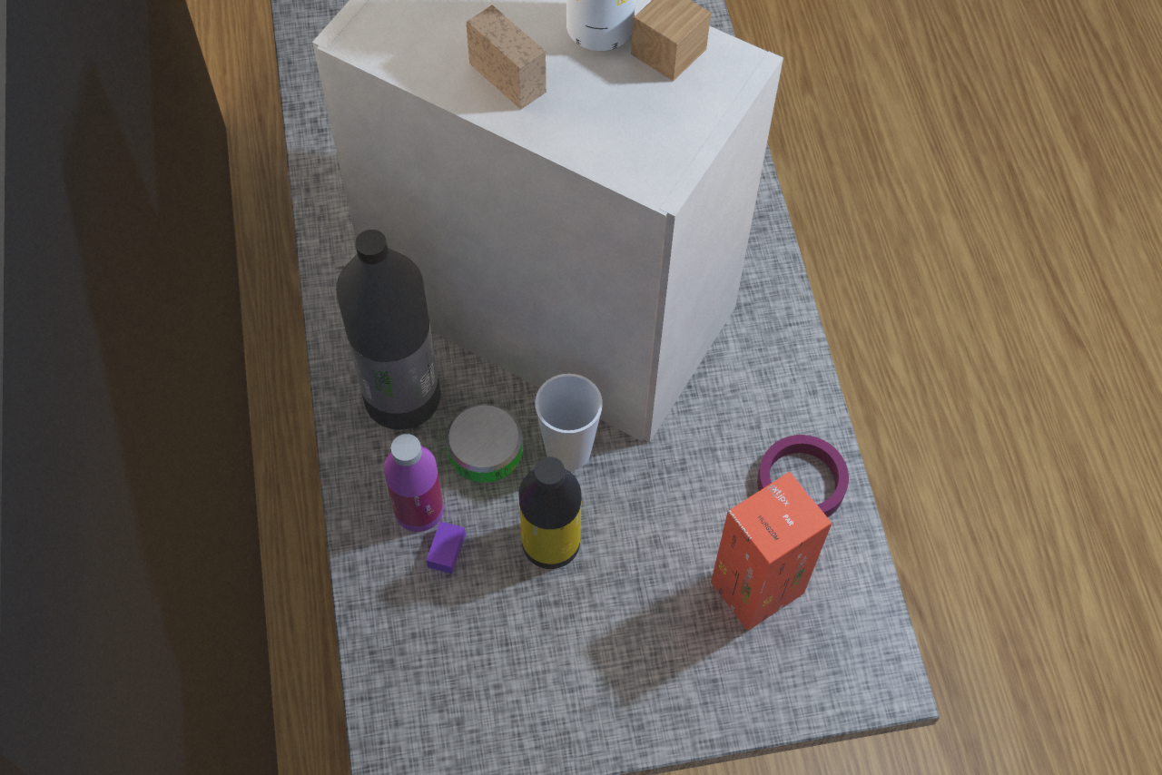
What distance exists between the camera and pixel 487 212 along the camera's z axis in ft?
4.741

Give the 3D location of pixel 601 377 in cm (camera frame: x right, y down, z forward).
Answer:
(2.2, -1.1, 159.5)

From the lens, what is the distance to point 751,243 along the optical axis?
1.800 m

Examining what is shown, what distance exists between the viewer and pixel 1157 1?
3.204 m

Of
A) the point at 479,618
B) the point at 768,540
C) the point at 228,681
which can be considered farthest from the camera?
the point at 228,681

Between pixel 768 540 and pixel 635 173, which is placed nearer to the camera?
pixel 635 173

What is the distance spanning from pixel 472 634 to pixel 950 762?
1161 mm

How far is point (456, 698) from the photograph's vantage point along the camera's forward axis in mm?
1524

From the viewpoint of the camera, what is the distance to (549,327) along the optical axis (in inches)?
61.68

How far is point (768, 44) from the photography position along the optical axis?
3135mm

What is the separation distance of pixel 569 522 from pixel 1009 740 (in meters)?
1.247

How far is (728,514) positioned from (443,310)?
44.2cm

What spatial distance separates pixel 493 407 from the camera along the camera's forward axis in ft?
5.408

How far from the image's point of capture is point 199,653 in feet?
6.141

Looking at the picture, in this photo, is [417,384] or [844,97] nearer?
[417,384]

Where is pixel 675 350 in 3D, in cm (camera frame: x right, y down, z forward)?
(10.0, -3.9, 155.8)

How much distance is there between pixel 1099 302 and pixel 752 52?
168.6 centimetres
